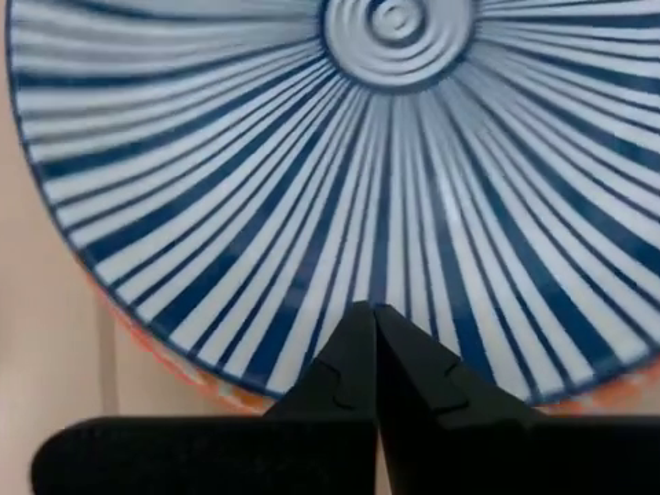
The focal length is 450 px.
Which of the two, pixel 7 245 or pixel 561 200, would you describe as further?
pixel 7 245

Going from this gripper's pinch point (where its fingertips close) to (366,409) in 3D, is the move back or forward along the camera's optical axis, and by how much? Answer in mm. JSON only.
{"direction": "back", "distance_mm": 50}

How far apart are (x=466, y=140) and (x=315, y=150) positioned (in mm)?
41

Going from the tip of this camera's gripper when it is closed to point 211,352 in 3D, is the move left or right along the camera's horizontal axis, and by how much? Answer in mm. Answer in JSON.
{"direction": "left", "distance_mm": 43}

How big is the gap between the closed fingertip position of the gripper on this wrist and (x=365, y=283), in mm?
13

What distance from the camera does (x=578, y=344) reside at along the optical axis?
10.4 cm

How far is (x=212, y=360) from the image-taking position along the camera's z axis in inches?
4.58

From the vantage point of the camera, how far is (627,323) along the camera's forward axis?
10.3cm

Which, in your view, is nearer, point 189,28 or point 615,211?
point 615,211

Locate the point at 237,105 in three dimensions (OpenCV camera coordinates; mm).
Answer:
(-27, -41, 129)

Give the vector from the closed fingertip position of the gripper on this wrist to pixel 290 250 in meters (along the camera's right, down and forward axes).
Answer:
(-0.023, -0.018, 0.012)

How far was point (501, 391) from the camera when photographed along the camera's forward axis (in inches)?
2.55

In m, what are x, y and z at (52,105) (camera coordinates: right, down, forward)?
(-0.080, -0.041, 0.128)

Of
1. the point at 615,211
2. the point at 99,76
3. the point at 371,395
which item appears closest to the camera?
the point at 371,395

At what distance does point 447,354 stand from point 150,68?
115 mm

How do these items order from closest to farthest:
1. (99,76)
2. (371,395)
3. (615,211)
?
(371,395), (615,211), (99,76)

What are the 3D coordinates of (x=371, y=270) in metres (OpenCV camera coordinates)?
(0.011, 0.006, 0.118)

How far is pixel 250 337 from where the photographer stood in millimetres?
118

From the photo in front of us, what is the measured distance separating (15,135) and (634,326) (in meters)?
0.19

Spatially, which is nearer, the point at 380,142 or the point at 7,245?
the point at 380,142

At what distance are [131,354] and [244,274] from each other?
0.156 ft

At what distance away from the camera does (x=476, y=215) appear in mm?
117

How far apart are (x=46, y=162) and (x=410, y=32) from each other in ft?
0.36

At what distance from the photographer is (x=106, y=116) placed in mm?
128

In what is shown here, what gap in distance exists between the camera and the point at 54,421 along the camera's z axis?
13.7 centimetres

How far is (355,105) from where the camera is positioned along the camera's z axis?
0.13m
